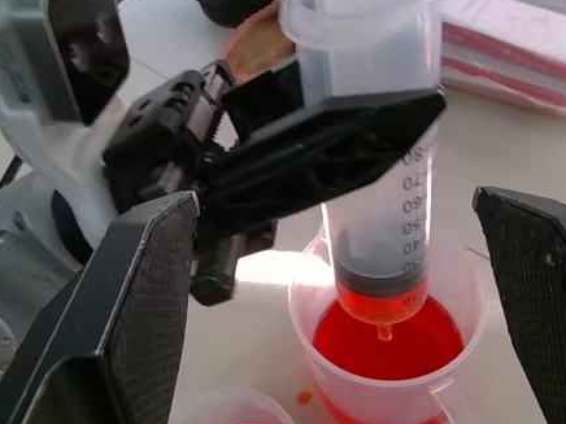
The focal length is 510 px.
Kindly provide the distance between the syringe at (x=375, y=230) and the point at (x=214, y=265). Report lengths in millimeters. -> 54 millimeters
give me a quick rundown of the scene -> A black robot gripper reaches in from the left beside a large clear syringe, whose tip is over a cup of red liquid. Part of another cup shows at the bottom, and the tips of the camera's own gripper frame the view on both sides. Everything sits on a light-coloured surface.
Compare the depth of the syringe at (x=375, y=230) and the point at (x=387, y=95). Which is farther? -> the syringe at (x=375, y=230)
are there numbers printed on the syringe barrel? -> Yes, there are numbers printed along its side.
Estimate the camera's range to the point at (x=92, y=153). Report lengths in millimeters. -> 155 millimeters
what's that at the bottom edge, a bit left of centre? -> It's the top of a translucent cup, partly cut off by the frame.
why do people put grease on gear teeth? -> It cuts friction and wear where the teeth mesh.
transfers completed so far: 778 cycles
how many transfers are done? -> 778 cycles
